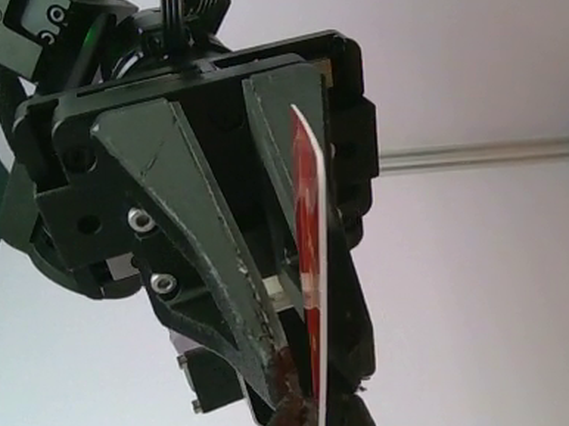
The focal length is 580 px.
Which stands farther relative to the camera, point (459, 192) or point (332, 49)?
point (459, 192)

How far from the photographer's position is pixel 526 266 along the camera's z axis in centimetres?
78.7

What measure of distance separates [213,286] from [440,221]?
0.779 m

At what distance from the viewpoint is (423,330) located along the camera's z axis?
74.8 cm

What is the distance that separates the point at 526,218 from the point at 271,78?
2.565 feet

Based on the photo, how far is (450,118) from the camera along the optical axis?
0.869 meters

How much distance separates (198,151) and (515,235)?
77.6 centimetres

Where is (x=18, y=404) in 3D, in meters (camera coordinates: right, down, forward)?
(-0.336, 0.243, 0.741)

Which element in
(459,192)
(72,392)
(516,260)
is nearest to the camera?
(72,392)

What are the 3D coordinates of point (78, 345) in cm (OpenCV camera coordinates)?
(-27.5, 17.8, 78.5)

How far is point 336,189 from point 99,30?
0.123 m

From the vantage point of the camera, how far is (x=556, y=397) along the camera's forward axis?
2.189 feet

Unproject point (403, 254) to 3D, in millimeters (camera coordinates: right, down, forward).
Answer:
(173, 60, 830)

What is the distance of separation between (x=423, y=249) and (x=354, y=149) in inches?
26.38

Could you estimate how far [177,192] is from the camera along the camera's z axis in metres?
0.128

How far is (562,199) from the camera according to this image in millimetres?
852

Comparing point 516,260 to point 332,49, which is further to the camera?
point 516,260

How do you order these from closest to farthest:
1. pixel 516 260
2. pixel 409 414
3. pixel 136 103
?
pixel 136 103 < pixel 409 414 < pixel 516 260

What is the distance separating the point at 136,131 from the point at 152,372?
657mm

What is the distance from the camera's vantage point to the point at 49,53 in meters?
0.216

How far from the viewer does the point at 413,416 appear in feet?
2.227

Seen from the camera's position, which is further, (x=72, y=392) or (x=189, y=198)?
(x=72, y=392)

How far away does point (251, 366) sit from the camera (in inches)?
4.50
